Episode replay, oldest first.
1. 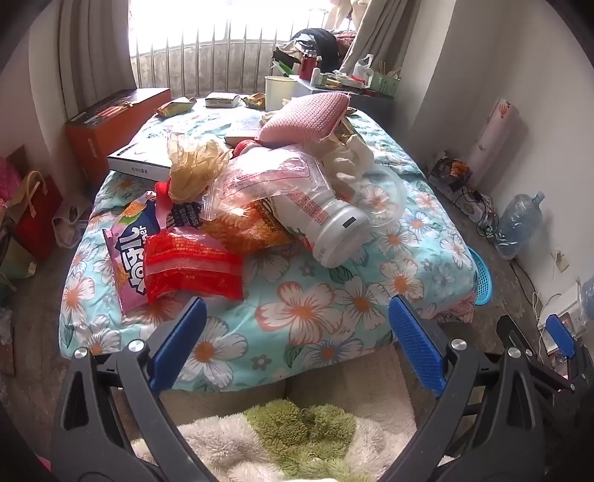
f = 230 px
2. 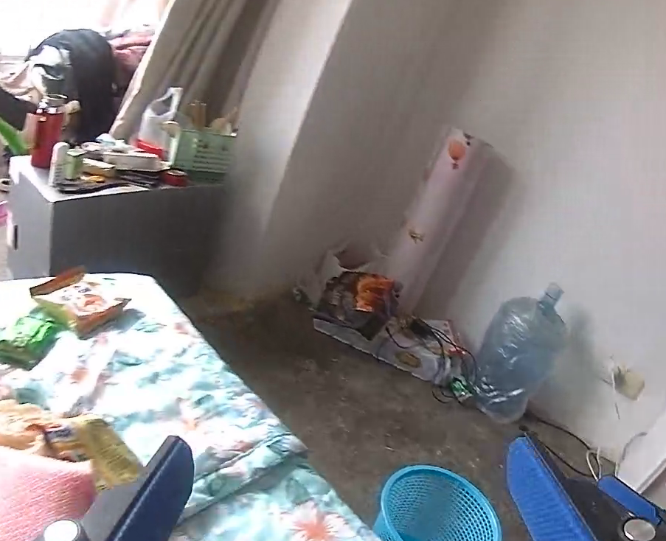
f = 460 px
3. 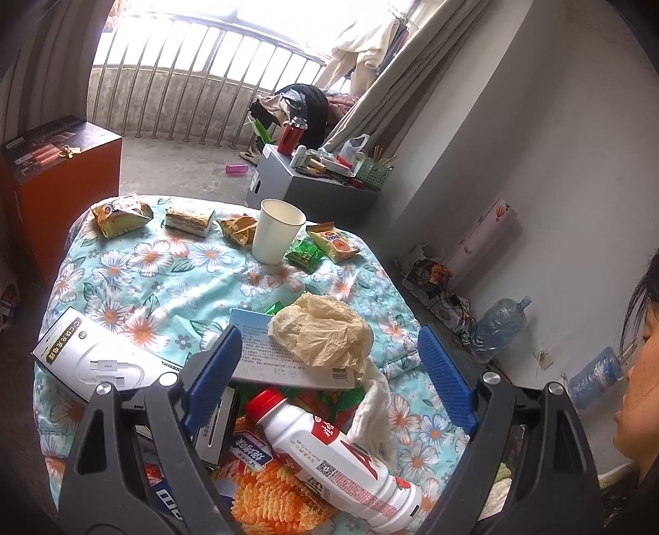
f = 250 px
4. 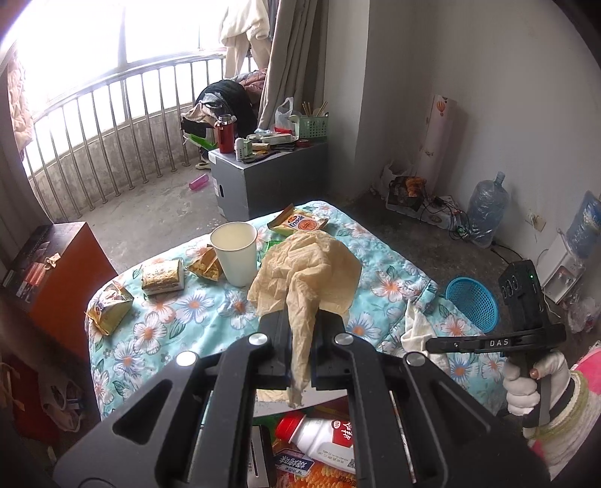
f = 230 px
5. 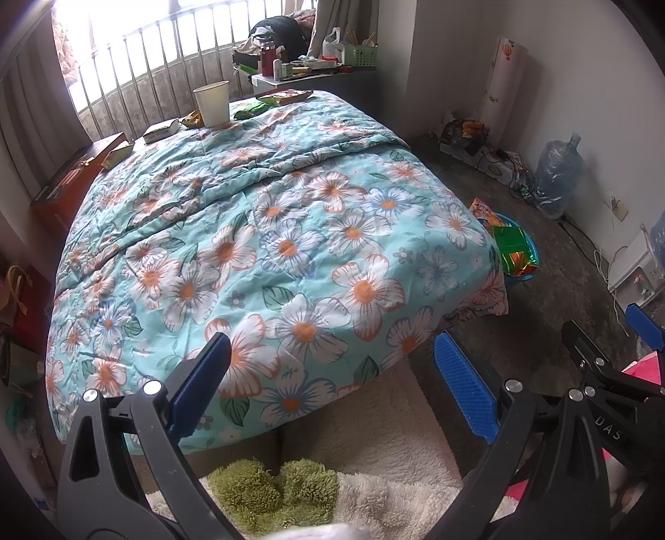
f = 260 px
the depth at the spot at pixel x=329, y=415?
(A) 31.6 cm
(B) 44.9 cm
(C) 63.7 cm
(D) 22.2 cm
D
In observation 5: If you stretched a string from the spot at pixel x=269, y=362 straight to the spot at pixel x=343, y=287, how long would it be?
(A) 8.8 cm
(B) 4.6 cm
A
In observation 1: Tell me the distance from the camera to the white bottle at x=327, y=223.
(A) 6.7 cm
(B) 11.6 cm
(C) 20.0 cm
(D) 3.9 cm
C
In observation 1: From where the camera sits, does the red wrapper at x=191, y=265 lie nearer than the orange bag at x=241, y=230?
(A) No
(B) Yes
B
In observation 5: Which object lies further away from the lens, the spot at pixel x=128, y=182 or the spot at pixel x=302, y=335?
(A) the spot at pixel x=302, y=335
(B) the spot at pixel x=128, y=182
B
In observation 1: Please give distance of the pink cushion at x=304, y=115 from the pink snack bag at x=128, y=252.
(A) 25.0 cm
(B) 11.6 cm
A
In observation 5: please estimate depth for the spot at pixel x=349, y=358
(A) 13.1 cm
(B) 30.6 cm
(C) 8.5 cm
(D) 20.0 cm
D
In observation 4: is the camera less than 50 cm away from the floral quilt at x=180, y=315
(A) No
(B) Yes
B
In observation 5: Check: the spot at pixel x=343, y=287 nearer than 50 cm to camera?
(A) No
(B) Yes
B
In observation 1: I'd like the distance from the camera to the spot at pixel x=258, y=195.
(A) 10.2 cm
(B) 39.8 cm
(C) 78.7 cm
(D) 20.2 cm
D
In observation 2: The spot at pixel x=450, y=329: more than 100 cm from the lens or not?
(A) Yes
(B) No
A
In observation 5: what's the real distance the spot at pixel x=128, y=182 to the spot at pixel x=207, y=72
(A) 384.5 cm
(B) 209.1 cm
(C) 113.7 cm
B
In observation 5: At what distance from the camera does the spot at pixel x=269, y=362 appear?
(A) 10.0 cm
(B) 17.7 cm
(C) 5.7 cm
B
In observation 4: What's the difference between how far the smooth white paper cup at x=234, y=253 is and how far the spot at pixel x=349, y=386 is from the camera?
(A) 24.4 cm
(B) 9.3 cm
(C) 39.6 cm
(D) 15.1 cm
A
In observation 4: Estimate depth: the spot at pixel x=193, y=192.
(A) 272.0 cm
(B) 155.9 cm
B
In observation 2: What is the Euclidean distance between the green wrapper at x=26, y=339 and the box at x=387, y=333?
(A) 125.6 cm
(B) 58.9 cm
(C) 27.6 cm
A
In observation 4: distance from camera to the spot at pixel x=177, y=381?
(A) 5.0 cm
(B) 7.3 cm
A
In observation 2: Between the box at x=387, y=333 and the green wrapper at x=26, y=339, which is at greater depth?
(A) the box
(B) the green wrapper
A
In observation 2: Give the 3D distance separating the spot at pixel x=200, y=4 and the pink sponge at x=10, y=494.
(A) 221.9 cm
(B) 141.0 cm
B
